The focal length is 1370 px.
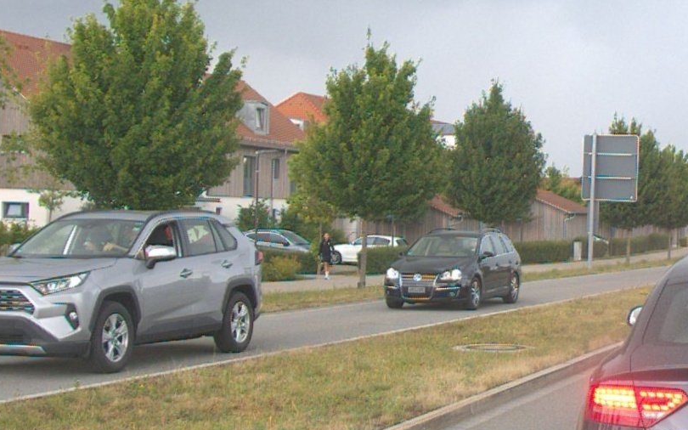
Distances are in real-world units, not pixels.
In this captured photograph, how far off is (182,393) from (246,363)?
2.59 metres

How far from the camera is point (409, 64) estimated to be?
4087cm

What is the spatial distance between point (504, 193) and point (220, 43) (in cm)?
2278

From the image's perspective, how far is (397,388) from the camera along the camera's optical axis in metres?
12.0

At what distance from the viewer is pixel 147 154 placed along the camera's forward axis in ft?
91.1

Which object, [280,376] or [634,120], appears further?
[634,120]

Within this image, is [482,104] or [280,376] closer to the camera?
[280,376]

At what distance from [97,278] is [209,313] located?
2.16 m

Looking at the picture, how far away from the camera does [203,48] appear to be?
2849 centimetres

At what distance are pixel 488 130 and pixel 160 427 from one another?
1638 inches

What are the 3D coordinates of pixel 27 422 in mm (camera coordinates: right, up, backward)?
(-2283, -1431, -10192)

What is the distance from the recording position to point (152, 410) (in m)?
11.0

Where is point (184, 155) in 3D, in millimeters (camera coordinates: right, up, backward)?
(-3221, 1161, -28330)

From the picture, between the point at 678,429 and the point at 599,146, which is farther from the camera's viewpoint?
the point at 599,146

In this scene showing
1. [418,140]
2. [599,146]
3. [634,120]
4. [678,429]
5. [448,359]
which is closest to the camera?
[678,429]

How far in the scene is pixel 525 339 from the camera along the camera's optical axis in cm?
1783

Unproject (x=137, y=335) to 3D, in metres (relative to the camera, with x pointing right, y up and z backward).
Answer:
(-2.18, -1.21, -14.82)

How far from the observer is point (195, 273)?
15.8 meters

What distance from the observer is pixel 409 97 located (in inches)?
1573

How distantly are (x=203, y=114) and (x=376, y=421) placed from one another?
19.2 metres

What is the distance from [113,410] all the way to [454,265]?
593 inches

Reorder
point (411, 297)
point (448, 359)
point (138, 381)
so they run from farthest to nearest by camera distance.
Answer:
point (411, 297) → point (448, 359) → point (138, 381)

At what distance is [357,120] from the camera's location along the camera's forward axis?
131 feet
